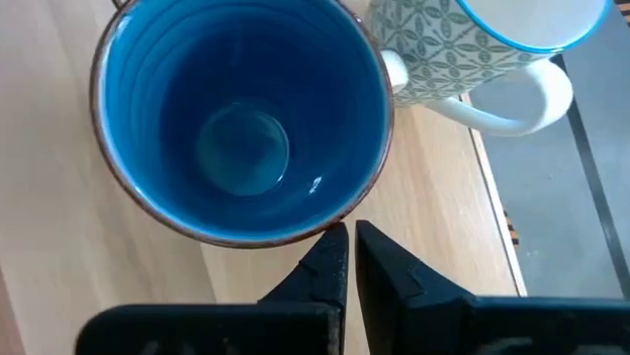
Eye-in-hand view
Measure the straight-line distance from the cream patterned mug at (496, 47) to the blue mug at (238, 116).
=> 4.4 in.
Measure the straight-line distance from pixel (403, 34) to pixel (322, 283).
=> 4.8 in.
Measure the straight-line distance from pixel (390, 309) to pixel (122, 37).
=> 3.6 in.
Measure the straight-line distance from pixel (496, 229) to pixel (149, 110).
=> 9.0 in.
Which is closer to where the photo was taken from, the blue mug at (238, 116) or the cream patterned mug at (496, 47)?
=> The cream patterned mug.
Figure out whether pixel (496, 229) or pixel (322, 283) is nearer the camera.
=> Pixel (322, 283).
For this image, determine the depth of pixel (390, 309).
=> 2.6 in.
checking depth order, pixel (403, 34) or pixel (122, 37) nearer the camera?
=> Pixel (122, 37).
